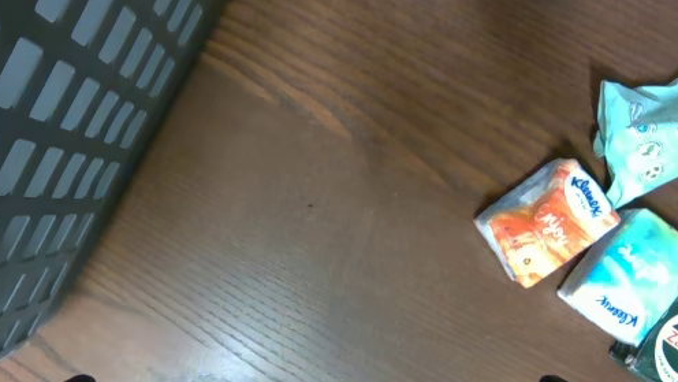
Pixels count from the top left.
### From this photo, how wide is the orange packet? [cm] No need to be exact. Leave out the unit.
7

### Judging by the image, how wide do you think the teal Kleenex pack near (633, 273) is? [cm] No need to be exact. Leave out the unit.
7

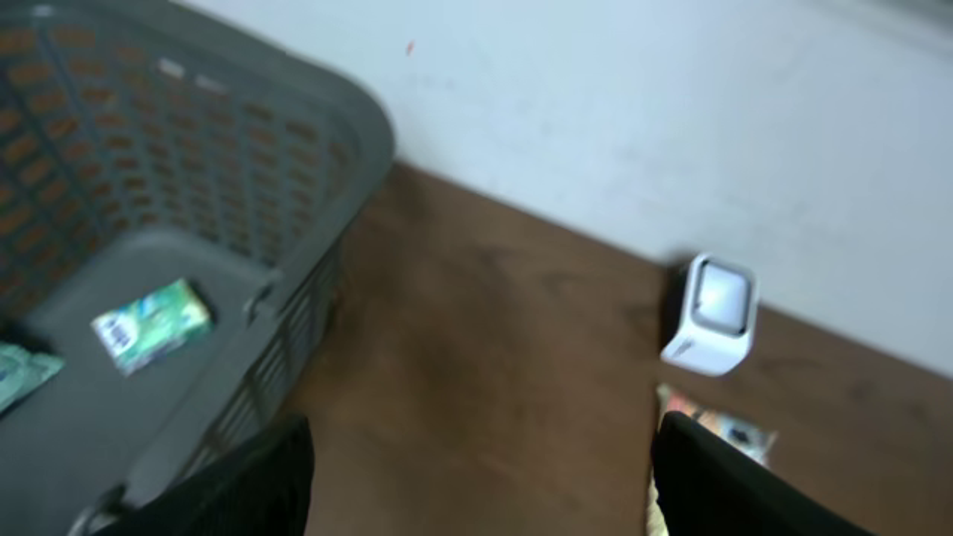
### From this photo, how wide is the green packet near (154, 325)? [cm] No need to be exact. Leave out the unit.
5

